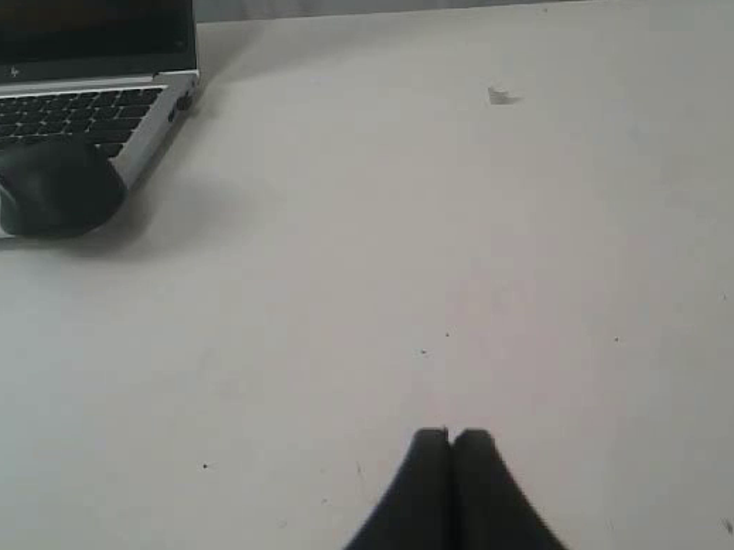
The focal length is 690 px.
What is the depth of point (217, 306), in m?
0.364
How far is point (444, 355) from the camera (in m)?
0.325
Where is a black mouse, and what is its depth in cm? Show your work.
Position in the image: (64, 190)
Opposite edges: (53, 142), (68, 237)
Apparent size = √((68 - 53)² + (237 - 142)²) = 96 px
Actual size ≈ 5.2 cm
Distance from the camera = focal length · actual size / apparent size = 690 · 5.2 / 96 = 37.4 cm
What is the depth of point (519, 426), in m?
0.292
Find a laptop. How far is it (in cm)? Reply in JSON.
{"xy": [95, 62], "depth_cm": 54.8}
